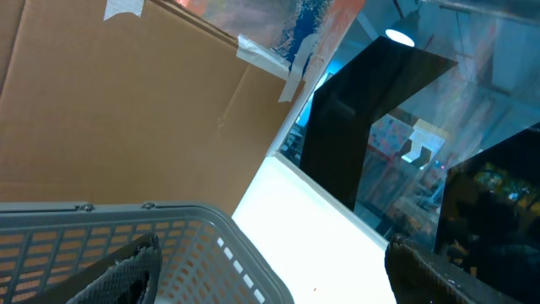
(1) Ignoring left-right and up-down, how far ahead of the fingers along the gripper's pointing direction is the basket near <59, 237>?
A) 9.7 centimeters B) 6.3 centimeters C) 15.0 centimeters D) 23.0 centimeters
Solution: D) 23.0 centimeters
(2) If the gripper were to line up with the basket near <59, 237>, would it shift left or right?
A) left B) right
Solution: A) left
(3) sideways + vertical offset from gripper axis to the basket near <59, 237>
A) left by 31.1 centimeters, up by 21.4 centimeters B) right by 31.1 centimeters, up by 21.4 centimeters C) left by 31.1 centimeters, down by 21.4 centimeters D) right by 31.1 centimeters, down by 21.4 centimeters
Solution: C) left by 31.1 centimeters, down by 21.4 centimeters
